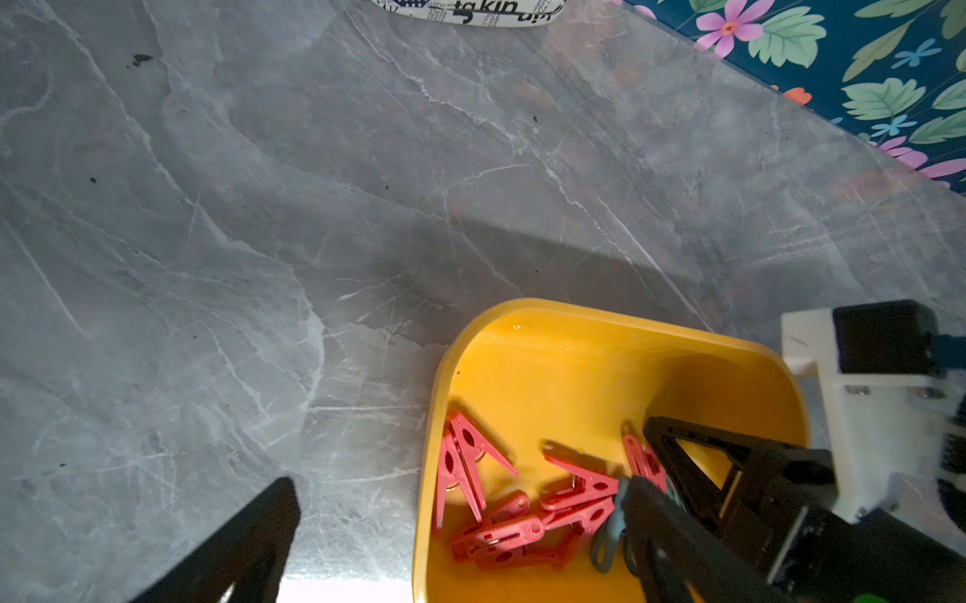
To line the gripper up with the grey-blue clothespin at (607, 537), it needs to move 92 mm to the right.
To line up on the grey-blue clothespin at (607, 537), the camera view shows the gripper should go down.
